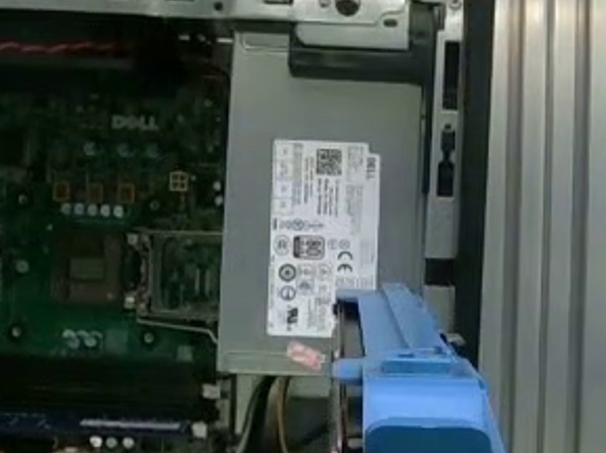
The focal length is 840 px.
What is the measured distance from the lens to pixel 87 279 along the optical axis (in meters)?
0.48

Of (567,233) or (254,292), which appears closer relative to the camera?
(254,292)

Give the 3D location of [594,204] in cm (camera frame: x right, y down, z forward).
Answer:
(17.3, -1.3, 48.6)

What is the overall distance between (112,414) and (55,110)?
17.3cm

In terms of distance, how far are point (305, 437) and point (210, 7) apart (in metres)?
0.27

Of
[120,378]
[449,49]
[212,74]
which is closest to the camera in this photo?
[449,49]

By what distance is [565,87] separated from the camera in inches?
19.04

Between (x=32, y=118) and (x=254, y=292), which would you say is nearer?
(x=254, y=292)

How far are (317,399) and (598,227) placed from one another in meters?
0.19

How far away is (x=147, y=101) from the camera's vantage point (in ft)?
1.55

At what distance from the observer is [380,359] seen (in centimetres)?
14.0

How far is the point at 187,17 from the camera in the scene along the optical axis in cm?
32.1

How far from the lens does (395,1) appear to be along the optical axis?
31.3 centimetres

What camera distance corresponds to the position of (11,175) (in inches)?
18.84

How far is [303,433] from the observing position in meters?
0.48

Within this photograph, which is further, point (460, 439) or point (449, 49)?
point (449, 49)

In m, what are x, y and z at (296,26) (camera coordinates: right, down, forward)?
(-0.002, -0.077, 0.318)

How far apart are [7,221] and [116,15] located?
199 mm

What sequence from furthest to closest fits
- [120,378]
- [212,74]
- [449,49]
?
[120,378]
[212,74]
[449,49]

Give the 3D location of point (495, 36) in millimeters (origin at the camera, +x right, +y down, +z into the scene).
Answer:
(115, -113, 484)

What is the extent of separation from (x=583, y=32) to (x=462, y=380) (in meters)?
0.41

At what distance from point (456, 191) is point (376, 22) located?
0.07 metres

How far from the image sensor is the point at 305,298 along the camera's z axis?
1.093 feet
